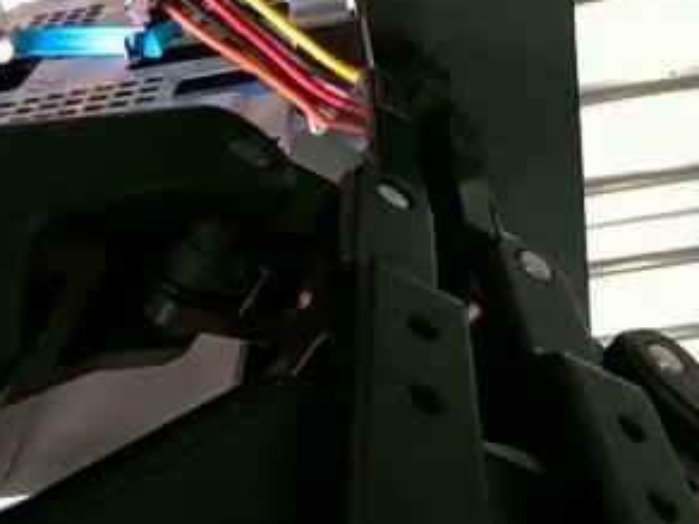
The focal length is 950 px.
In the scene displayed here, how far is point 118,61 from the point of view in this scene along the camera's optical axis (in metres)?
0.252

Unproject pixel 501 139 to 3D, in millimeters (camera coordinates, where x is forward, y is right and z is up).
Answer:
(175, 28, 23)

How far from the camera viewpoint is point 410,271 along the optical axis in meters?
0.111

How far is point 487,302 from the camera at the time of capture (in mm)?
122

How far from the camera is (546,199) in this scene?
181mm

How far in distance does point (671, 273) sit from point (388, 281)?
13.03 inches

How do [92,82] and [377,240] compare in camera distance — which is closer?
[377,240]

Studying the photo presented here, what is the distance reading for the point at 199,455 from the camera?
0.257 feet

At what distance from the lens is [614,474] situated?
88 mm

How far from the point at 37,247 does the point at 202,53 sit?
0.560 feet

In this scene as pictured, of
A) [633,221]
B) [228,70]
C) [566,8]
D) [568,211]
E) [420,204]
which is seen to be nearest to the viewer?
[420,204]

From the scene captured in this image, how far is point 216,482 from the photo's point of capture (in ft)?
0.253

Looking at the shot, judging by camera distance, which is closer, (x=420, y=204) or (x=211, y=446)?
(x=211, y=446)

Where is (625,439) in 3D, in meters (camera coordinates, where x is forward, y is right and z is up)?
(0.094, 0.027, -0.017)

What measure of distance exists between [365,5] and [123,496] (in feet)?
0.364

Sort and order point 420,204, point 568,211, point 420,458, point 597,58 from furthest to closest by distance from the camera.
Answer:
point 597,58, point 568,211, point 420,204, point 420,458

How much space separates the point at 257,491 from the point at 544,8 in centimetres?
11.1

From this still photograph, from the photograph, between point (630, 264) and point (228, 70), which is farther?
point (630, 264)

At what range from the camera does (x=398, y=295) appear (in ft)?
0.319

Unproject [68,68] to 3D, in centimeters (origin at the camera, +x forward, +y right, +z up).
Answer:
(25.4, -7.7, 5.3)

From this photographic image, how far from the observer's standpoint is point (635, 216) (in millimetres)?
388

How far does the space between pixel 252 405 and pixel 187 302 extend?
2.7 centimetres
